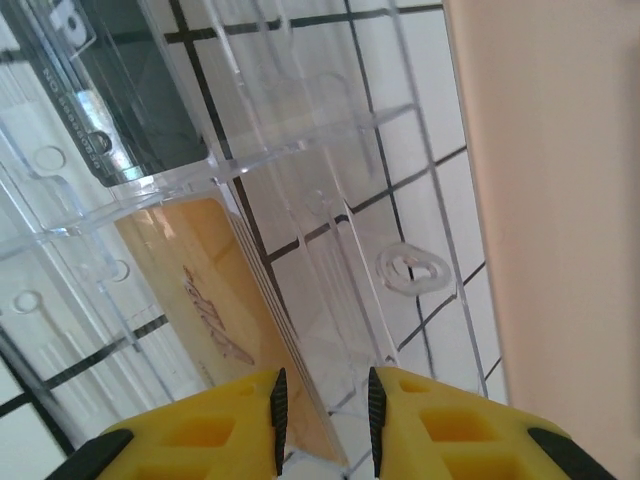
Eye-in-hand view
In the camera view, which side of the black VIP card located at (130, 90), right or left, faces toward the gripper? right
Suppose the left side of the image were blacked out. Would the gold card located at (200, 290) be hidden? yes
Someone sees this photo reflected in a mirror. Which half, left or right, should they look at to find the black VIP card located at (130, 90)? right
